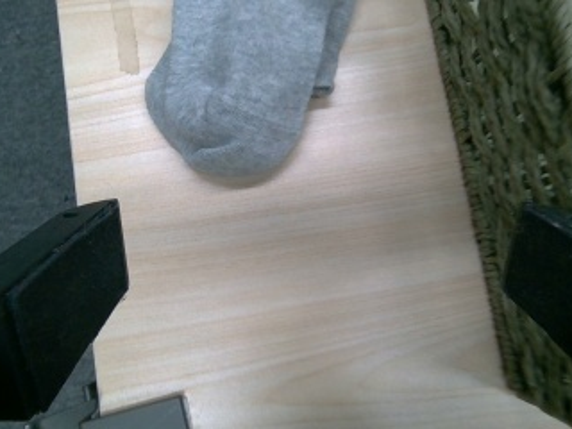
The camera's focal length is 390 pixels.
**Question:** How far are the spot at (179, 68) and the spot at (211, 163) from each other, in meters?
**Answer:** about 0.042 meters

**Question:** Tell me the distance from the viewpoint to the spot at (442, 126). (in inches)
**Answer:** about 7.2 inches

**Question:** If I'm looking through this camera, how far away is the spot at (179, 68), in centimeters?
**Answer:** about 16.2 centimeters

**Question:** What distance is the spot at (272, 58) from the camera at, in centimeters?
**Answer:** about 15.3 centimeters

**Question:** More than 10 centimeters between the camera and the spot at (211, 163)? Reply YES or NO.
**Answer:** YES

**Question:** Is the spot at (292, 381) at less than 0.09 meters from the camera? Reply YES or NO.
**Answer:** NO

